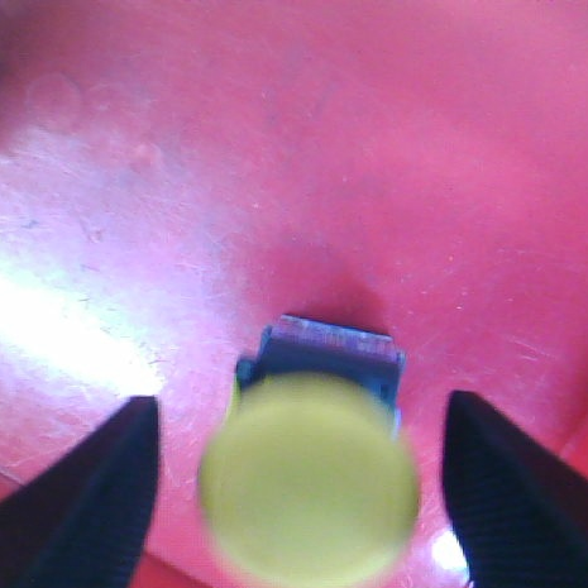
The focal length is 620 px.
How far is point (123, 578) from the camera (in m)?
0.10
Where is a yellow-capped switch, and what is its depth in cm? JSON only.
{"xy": [310, 481], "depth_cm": 10.8}
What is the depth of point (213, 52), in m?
0.17
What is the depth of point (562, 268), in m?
0.17
